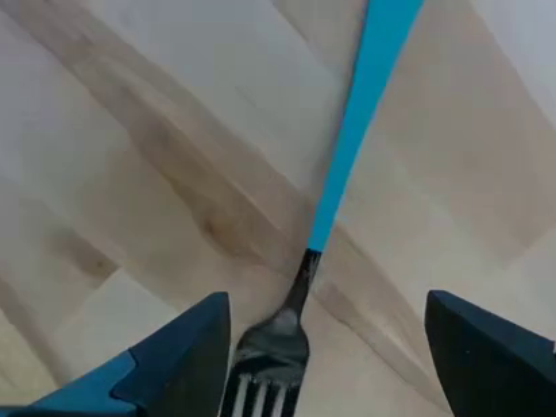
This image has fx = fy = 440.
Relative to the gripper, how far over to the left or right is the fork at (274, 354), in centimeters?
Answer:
left 1.9
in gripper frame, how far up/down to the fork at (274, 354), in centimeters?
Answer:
down 3.5
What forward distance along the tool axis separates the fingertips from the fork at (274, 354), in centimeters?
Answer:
3.3
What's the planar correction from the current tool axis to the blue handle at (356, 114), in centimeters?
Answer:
right 0.7; up 4.5
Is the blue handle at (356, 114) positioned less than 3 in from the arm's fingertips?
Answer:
yes
